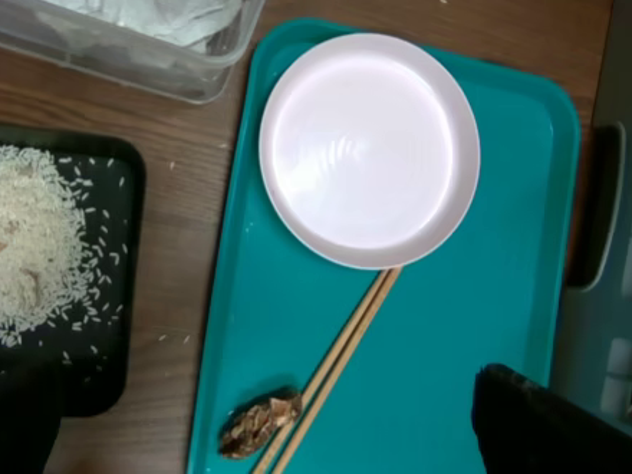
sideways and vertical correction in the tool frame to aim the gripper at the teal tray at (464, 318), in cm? 17.0 centimeters to the right; 18.5 centimeters down
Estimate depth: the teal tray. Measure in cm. 40.5 centimeters
